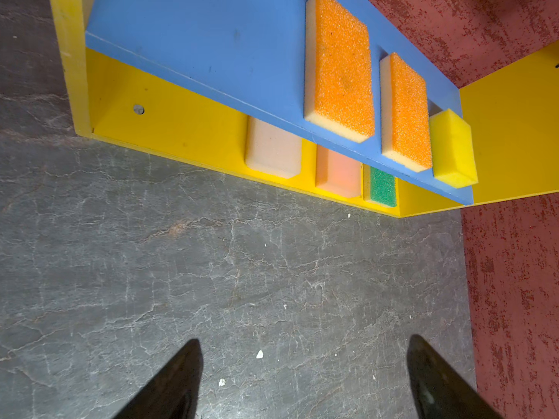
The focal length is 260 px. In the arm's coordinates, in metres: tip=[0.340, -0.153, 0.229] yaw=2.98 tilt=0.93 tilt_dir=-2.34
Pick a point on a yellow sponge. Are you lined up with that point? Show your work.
Yellow sponge: at (454, 167)
Where the gripper would land, going straight down: (169, 304)
Error right in the picture ~ 0.277 m
Error up in the picture ~ 0.149 m
Picture right, in the arm's axes = (cos(yaw), sin(yaw)) = (cos(2.98), sin(2.98)) = (-0.987, 0.161)
Picture up, in the arm's axes = (-sin(yaw), cos(yaw)) = (-0.161, -0.987)
Move = error right * picture right + error up * picture up = 0.277 * (-0.987, 0.161) + 0.149 * (-0.161, -0.987) = (-0.297, -0.102) m
Target = tip + move = (0.340, -0.153) + (-0.297, -0.102) = (0.043, -0.255) m
Length of the move = sqrt((-0.297)**2 + (-0.102)**2) = 0.314 m
Lined up (within 0.02 m)? 0.314 >= 0.02, so no
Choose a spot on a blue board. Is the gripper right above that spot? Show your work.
Blue board: at (209, 31)
Where the gripper would land, going straight down: (169, 304)
Error right in the picture ~ -0.025 m (measured parallel to the ground, though from here the point appears right of the landing spot)
Error up in the picture ~ 0.180 m
Picture right, in the arm's axes = (cos(yaw), sin(yaw)) = (cos(2.98), sin(2.98)) = (-0.987, 0.161)
Picture up, in the arm's axes = (-sin(yaw), cos(yaw)) = (-0.161, -0.987)
Move = error right * picture right + error up * picture up = -0.025 * (-0.987, 0.161) + 0.180 * (-0.161, -0.987) = (-0.004, -0.182) m
Target = tip + move = (0.340, -0.153) + (-0.004, -0.182) = (0.336, -0.335) m
Length of the move = sqrt((-0.004)**2 + (-0.182)**2) = 0.182 m
Lined up (within 0.02 m)? 0.182 >= 0.02, so no
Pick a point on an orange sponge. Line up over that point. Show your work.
Orange sponge: at (339, 106)
Where the gripper would land, going straight down: (169, 304)
Error right in the picture ~ 0.081 m
Error up in the picture ~ 0.157 m
Picture right, in the arm's axes = (cos(yaw), sin(yaw)) = (cos(2.98), sin(2.98)) = (-0.987, 0.161)
Picture up, in the arm's axes = (-sin(yaw), cos(yaw)) = (-0.161, -0.987)
Move = error right * picture right + error up * picture up = 0.081 * (-0.987, 0.161) + 0.157 * (-0.161, -0.987) = (-0.105, -0.142) m
Target = tip + move = (0.340, -0.153) + (-0.105, -0.142) = (0.235, -0.295) m
Length of the move = sqrt((-0.105)**2 + (-0.142)**2) = 0.177 m
Lined up before moving (within 0.02 m)? 0.177 >= 0.02, so no
